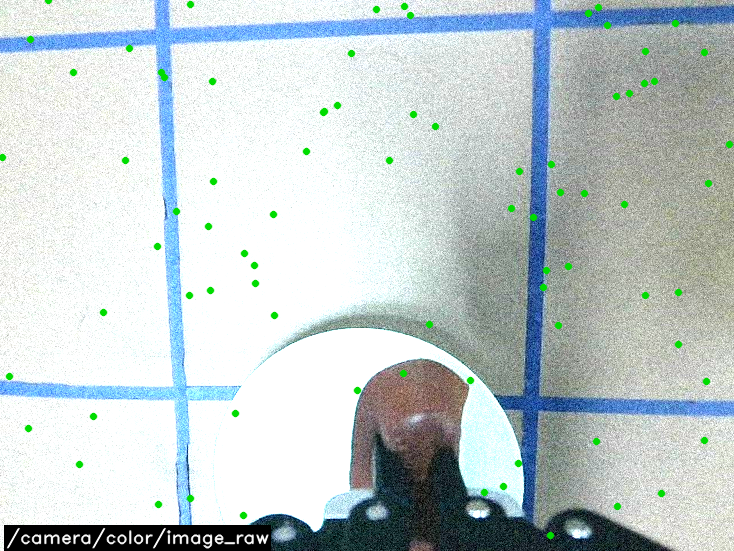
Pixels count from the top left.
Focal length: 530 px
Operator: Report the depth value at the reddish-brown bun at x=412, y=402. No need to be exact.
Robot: 157 mm or so.
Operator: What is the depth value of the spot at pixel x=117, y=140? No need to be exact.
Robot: I'd estimate 357 mm.
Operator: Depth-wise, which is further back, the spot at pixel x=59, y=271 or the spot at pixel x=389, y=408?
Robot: Farther: the spot at pixel x=59, y=271
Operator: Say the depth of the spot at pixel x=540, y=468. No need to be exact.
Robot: The spot at pixel x=540, y=468 sits about 356 mm away.
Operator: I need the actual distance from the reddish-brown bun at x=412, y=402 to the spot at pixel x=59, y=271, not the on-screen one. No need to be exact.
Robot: Somewhere around 320 mm.
